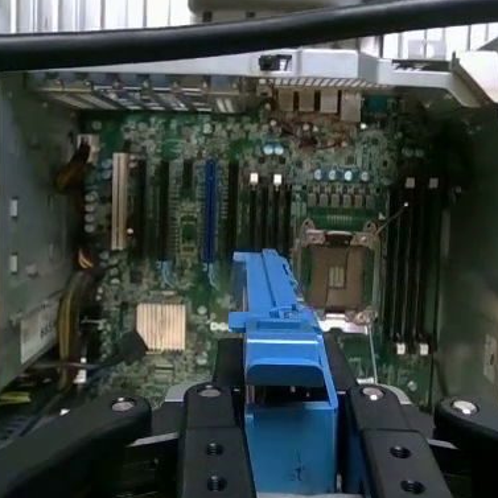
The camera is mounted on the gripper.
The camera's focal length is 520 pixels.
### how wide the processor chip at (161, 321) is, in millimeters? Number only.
44

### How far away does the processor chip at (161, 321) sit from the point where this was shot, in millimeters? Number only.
476

